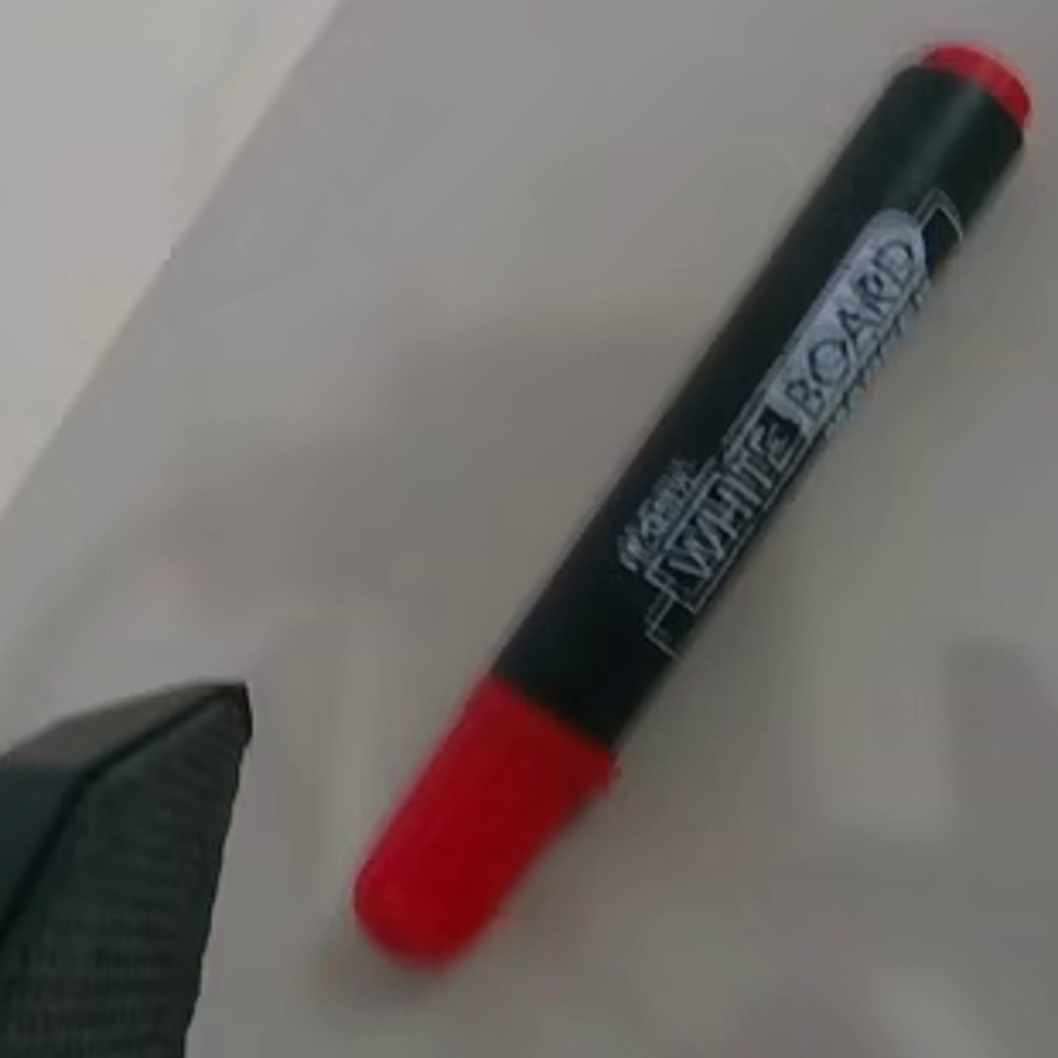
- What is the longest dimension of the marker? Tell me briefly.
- 5.4 inches or so.
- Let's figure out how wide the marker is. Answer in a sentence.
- I'd put it at 0.7 inches.
